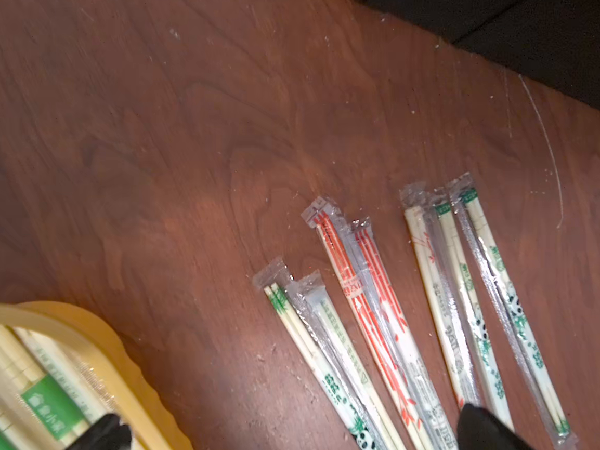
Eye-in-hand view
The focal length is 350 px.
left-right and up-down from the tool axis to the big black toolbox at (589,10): right by 13.6 cm, then up by 9.6 cm
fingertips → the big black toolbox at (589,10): 20.8 cm
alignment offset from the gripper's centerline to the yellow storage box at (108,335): left by 9.7 cm, then down by 4.2 cm
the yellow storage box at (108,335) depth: 17.7 cm
